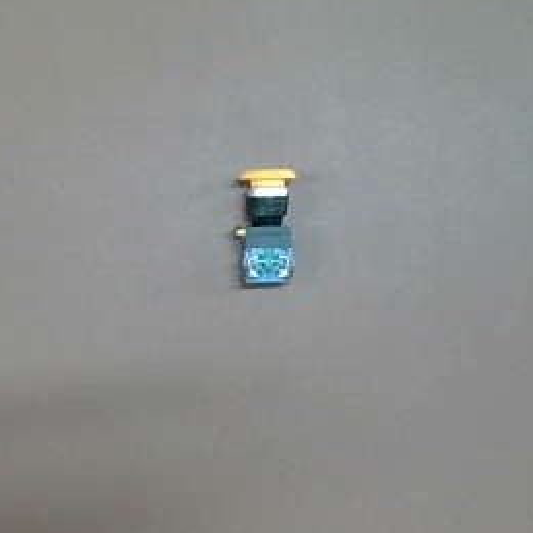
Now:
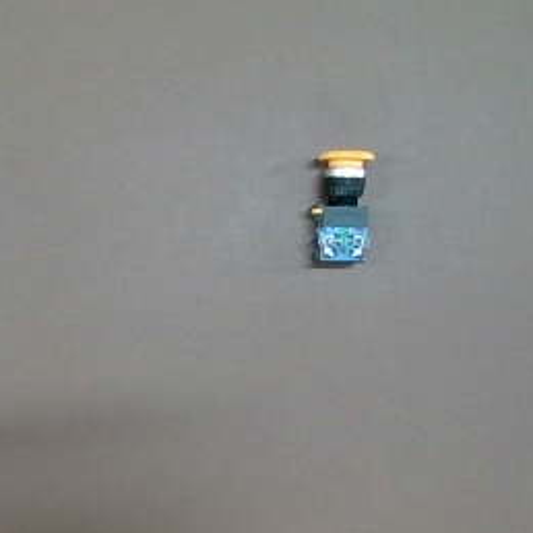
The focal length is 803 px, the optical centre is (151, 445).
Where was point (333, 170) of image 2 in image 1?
[255, 190]
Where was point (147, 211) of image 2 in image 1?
[70, 239]
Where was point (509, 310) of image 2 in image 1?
[444, 324]
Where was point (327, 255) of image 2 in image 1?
[253, 277]
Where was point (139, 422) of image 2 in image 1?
[74, 451]
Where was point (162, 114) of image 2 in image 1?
[79, 140]
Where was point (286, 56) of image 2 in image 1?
[202, 75]
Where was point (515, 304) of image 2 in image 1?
[450, 317]
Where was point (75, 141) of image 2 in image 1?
out of view
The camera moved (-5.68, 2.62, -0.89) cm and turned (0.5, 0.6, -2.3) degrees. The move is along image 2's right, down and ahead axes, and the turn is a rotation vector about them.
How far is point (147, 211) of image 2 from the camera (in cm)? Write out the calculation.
Same point in image 1: (70, 239)
Lens distortion: small
Corrected for the turn = (70, 239) rotated by (-0.5, -0.6, 2.3) degrees = (70, 243)
Shift in x = 70 − 147 = -77 px
Pixels from centre = 70 − 151 = -81 px
Depth = (focal length × move right − pixels from centre × move ahead) ÷ shift = (803 × (-5.68) − (-81) × (-0.89)) ÷ (-77) = (-4561.04 − 72.09) ÷ (-77) = -4633.13 ÷ (-77) = 60.2 cm
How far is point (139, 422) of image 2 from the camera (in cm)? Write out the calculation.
Same point in image 1: (74, 451)
Lens distortion: small
Corrected for the turn = (74, 451) rotated by (-0.5, -0.6, 2.3) degrees = (65, 455)
Shift in x = 65 − 139 = -74 px
Pixels from centre = 65 − 151 = -86 px
Depth = (focal length × move right − pixels from centre × move ahead) ÷ shift = (803 × (-5.68) − (-86) × (-0.89)) ÷ (-74) = (-4561.04 − 76.54) ÷ (-74) = -4637.58 ÷ (-74) = 62.7 cm
